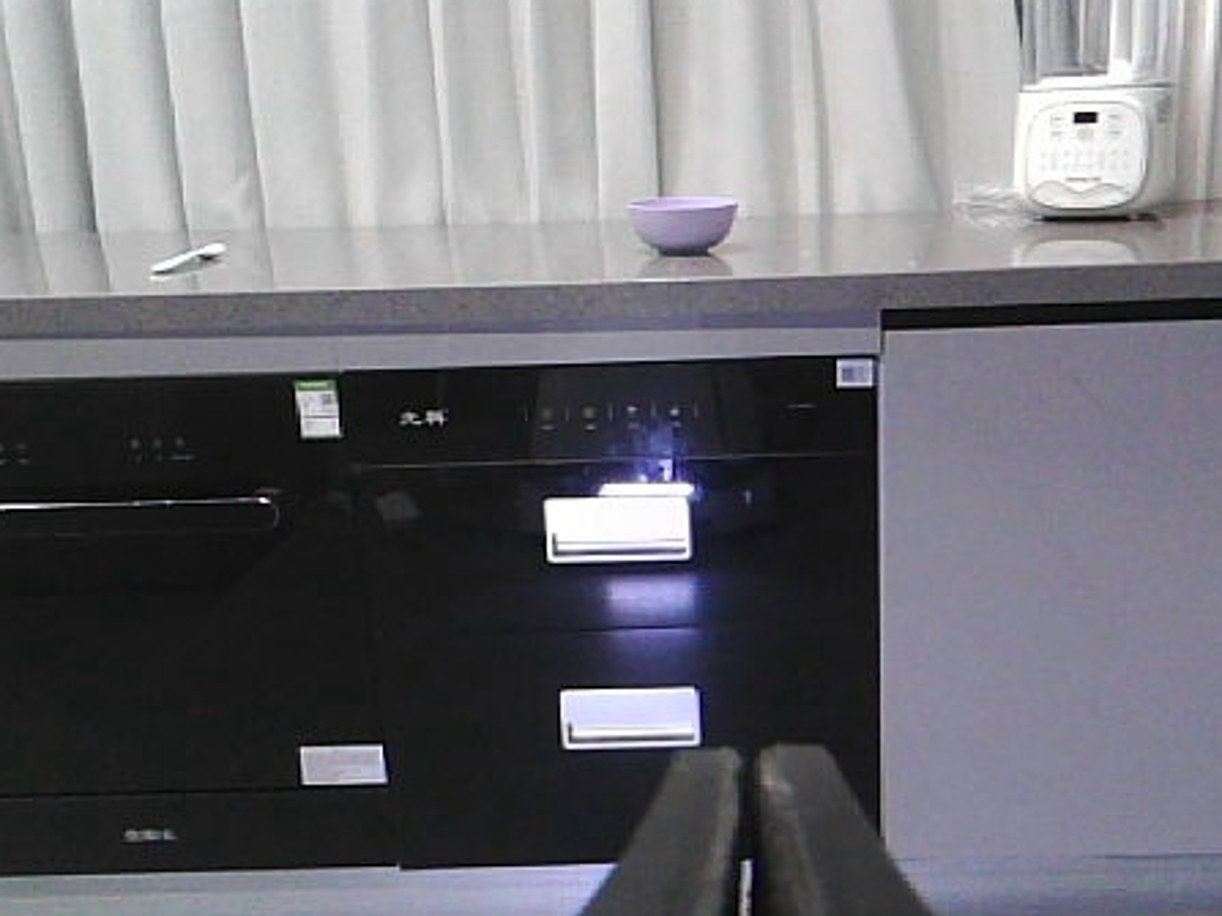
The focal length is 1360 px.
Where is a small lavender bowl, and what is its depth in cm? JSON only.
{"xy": [687, 222], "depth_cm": 155.2}
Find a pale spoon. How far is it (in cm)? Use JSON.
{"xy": [189, 261], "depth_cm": 166.7}
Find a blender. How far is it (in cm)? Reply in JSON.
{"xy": [1097, 75], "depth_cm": 178.2}
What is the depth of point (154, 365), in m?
1.464
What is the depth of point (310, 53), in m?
1.972
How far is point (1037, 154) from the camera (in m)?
1.744
